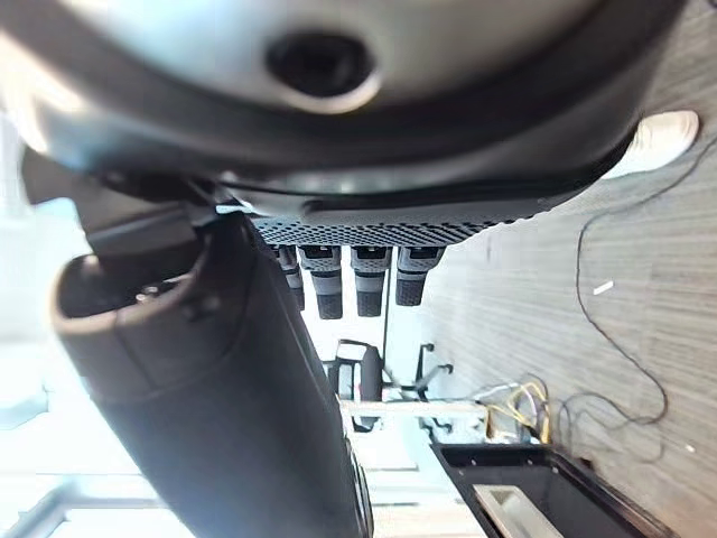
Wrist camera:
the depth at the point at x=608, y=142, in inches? about 2.2 inches
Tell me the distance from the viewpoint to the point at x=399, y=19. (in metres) about 0.039 metres
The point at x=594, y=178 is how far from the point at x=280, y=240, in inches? about 2.8 inches
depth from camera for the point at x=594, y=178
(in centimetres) about 6.3 centimetres
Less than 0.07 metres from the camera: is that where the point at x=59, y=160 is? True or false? true
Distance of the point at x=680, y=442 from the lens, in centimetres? about 66.5 centimetres
